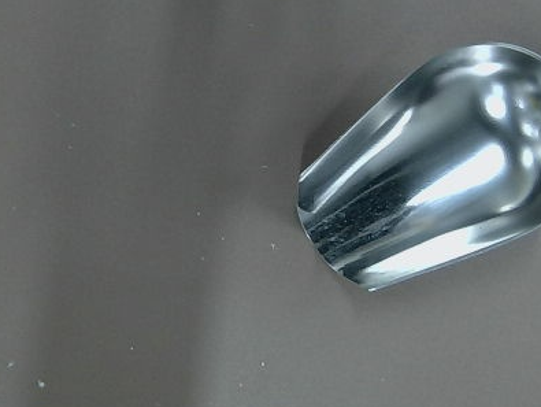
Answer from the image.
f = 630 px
**Question:** So how far away from us is the metal scoop seen at (456, 165) in this picture?
**Answer:** 32.4 cm.

**Question:** Next, the distance between the metal scoop seen at (456, 165) and pixel (345, 361).
**Answer:** 12.1 cm.

**Question:** Any idea how far pixel (48, 292) is from pixel (426, 391)?
**Answer:** 21.1 cm.

**Question:** depth of pixel (8, 48)
**Answer:** 34.4 cm.

**Question:** How far away from the viewer does pixel (449, 359) sit?
**Answer:** 34.6 cm.

**Question:** Tell me the distance between the camera and pixel (48, 292).
**Answer:** 34.9 cm.

**Question:** distance from camera to pixel (418, 233)?
**Answer:** 33.1 cm.

